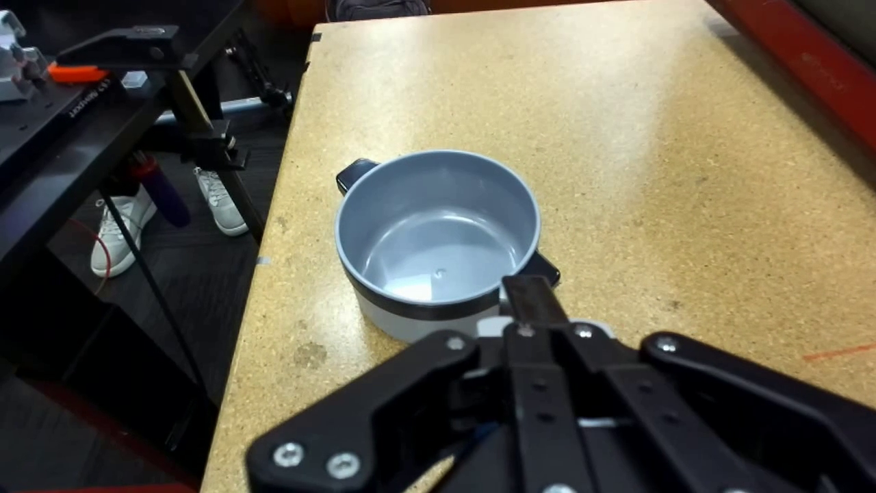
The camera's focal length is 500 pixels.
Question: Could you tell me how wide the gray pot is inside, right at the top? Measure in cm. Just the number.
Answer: 12.0

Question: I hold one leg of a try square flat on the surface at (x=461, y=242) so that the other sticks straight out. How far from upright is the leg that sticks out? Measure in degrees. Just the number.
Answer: 2

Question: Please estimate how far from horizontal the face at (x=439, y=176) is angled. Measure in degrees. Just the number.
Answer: 84

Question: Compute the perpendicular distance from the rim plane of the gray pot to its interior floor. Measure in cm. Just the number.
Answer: 5.8

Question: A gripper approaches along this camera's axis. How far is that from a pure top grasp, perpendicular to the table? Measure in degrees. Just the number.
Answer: 40

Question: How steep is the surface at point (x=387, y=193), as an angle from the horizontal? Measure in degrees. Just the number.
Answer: 86

